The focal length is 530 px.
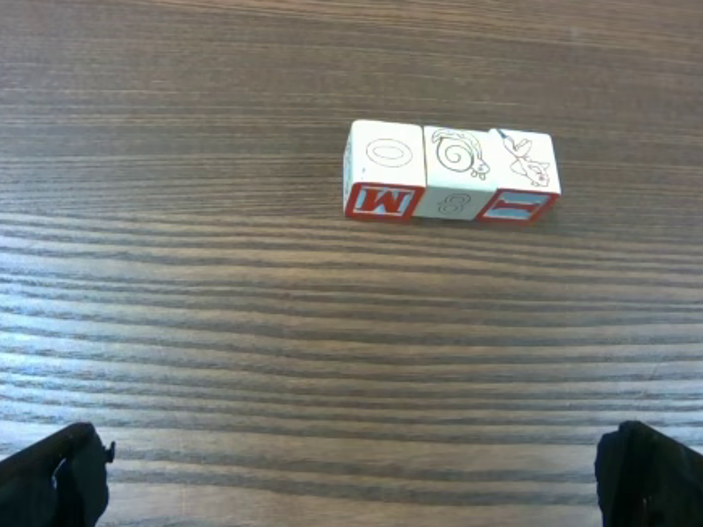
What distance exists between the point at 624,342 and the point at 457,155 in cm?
11.3

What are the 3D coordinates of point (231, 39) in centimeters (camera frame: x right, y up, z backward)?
(-6.0, 11.2, -26.1)

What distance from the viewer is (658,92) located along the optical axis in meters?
0.294

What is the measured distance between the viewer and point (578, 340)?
0.228 m

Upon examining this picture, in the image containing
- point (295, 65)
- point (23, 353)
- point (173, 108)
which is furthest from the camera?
point (295, 65)

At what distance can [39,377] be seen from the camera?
0.191 meters

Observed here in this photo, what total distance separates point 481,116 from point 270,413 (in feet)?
0.584

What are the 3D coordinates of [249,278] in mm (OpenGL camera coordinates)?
(-42, -6, -217)

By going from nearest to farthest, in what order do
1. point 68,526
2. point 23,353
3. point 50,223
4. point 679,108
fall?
point 68,526, point 23,353, point 50,223, point 679,108

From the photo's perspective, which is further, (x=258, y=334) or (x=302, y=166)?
(x=302, y=166)

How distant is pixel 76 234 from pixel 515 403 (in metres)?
0.191

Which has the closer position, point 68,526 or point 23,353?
point 68,526

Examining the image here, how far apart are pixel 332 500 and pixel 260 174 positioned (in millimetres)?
138

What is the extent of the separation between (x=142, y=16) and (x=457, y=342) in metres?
0.217

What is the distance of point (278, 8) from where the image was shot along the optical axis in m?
0.274

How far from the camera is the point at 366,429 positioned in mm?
201

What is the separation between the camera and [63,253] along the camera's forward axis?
20.9 centimetres

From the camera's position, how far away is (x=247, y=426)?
19.5 cm

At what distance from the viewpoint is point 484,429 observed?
20.8 cm

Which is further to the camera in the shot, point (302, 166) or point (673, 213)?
point (673, 213)

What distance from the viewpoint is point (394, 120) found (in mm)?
258

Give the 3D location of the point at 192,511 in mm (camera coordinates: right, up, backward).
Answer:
(-55, -87, -182)

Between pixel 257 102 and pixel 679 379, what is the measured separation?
0.231 meters
